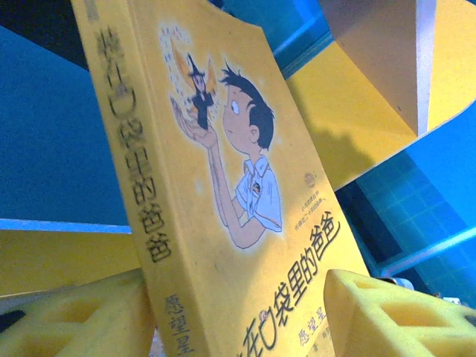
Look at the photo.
Q1. Should the gripper go up or down in the onboard camera view so it's aimed squarely at the book seen at (245, 149)?
[a] up
[b] down
A1. a

Q2. In the approach direction, what's the distance between the fingertips and the book seen at (245, 149)?
[a] 3.3 centimeters
[b] 6.6 centimeters
A2. b

